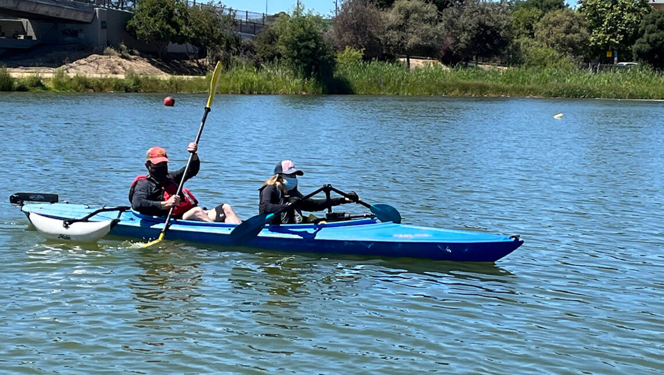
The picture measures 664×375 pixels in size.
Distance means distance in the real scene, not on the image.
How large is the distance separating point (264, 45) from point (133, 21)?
8.89 metres

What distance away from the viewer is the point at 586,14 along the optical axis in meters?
69.9

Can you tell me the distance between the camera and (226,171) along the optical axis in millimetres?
18422

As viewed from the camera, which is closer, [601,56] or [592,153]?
[592,153]

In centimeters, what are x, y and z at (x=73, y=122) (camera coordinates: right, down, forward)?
(-823, -208, 2781)

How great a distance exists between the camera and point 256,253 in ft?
35.8

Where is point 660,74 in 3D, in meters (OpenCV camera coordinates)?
(19.72, -6.78, 52.56)

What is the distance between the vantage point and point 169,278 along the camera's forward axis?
9.95 metres

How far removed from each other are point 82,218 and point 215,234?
1.83 meters

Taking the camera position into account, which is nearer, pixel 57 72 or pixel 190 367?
pixel 190 367

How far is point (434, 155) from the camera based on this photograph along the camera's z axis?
874 inches

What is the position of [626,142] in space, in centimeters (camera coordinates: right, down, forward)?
(873, -134, 2592)

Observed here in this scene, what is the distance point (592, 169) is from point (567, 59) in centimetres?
4353

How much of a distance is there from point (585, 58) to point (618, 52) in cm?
255

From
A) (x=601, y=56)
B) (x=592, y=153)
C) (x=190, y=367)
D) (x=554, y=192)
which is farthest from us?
(x=601, y=56)

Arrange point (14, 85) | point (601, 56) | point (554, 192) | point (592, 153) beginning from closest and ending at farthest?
point (554, 192) → point (592, 153) → point (14, 85) → point (601, 56)

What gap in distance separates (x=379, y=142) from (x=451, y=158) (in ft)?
12.2

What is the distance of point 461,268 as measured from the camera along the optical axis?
10242 mm

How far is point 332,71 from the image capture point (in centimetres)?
4853

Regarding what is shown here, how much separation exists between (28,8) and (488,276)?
46395mm

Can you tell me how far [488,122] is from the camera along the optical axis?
31.9 metres

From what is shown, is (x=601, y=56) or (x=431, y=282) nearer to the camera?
(x=431, y=282)

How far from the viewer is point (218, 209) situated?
37.4ft
